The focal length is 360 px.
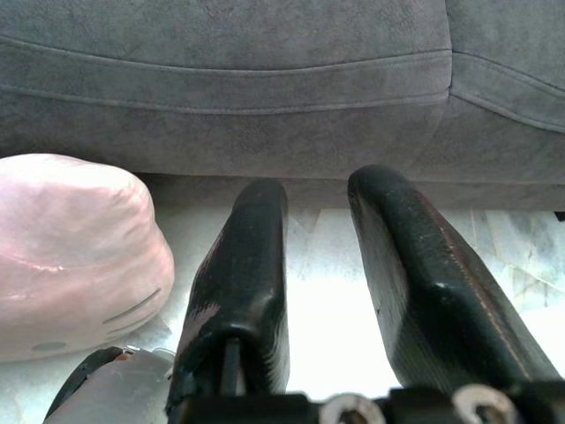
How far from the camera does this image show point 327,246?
2.151ft

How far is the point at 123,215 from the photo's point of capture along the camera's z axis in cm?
33.3

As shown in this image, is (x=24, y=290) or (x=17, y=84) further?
(x=24, y=290)

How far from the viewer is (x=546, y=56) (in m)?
0.344

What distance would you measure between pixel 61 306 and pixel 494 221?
31.09 inches

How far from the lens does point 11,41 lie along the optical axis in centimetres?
26.3

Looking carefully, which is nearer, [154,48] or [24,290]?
[154,48]

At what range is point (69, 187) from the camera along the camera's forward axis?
0.962ft

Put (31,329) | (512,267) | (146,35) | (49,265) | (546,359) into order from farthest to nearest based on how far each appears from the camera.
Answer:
(512,267) → (31,329) → (49,265) → (146,35) → (546,359)

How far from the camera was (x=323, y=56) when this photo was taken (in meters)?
0.303

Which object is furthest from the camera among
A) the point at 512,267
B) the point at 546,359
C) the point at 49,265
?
the point at 512,267

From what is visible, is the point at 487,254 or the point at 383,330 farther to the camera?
the point at 487,254

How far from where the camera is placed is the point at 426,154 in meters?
0.396

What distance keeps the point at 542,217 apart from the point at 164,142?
0.818 meters

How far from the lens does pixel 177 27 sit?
0.906 feet

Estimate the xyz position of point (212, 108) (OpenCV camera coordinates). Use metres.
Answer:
(-0.064, -0.085, 0.319)

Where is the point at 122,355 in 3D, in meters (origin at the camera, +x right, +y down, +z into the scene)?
(-0.131, 0.124, 0.285)

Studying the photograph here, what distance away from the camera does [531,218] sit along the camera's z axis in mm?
777

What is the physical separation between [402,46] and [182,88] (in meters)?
0.196

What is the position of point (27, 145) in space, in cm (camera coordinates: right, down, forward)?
(-24.3, -5.4, 33.5)

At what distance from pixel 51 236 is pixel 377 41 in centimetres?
33.3

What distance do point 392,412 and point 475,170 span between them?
0.439m

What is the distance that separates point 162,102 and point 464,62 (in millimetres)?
282
